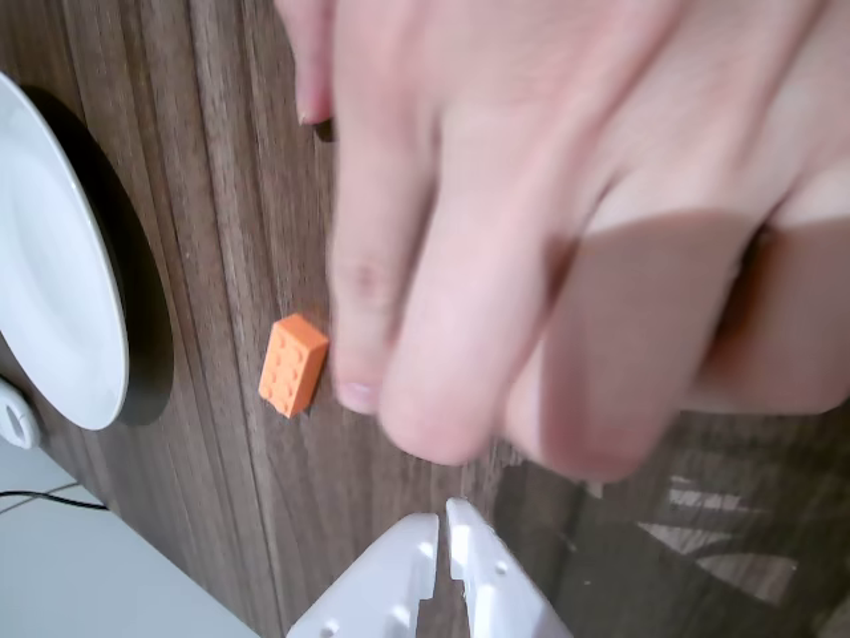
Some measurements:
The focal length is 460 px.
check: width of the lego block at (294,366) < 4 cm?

yes

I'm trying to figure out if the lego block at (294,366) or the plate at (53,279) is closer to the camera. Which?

That would be the lego block.

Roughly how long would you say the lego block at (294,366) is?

3.5 cm end to end.

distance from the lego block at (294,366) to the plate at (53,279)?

Estimated: 20.3 cm.

